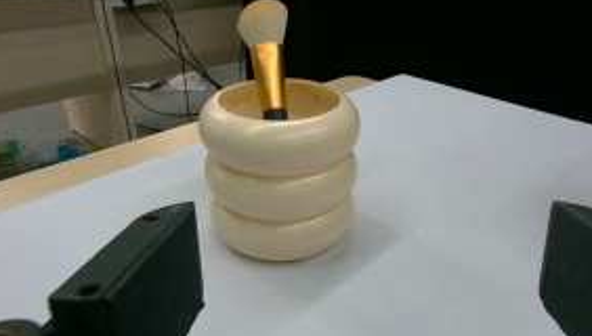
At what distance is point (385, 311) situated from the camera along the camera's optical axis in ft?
0.86

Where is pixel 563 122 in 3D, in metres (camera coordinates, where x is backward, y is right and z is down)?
(-0.525, 0.322, -0.055)

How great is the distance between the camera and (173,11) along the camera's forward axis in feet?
5.68

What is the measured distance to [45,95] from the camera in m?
1.57

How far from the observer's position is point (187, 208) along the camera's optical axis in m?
0.10

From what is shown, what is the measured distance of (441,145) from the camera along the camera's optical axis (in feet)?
1.53

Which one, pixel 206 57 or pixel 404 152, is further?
pixel 206 57

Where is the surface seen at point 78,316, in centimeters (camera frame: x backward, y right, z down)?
(-6.7, -3.1, 2.1)

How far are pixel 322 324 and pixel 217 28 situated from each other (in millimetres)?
1767

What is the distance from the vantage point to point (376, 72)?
4.179ft

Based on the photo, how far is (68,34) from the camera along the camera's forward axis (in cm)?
154.6

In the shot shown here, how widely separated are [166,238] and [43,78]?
1.68 metres

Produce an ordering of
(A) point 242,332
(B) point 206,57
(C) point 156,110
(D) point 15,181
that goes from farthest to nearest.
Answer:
(C) point 156,110 > (B) point 206,57 > (D) point 15,181 > (A) point 242,332

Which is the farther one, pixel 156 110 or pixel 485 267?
pixel 156 110

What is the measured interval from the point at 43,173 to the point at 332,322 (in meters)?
0.36

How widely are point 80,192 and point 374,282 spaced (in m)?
0.26

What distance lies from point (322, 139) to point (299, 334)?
11.1 cm

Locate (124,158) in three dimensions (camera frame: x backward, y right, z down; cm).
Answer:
(-49.7, -17.8, -0.9)

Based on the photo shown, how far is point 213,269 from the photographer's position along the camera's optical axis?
0.30 m

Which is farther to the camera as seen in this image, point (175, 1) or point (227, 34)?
point (227, 34)

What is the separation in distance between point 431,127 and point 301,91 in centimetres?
23.1

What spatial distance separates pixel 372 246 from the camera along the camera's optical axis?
318 mm

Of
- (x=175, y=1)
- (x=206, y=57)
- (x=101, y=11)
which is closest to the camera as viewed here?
(x=101, y=11)
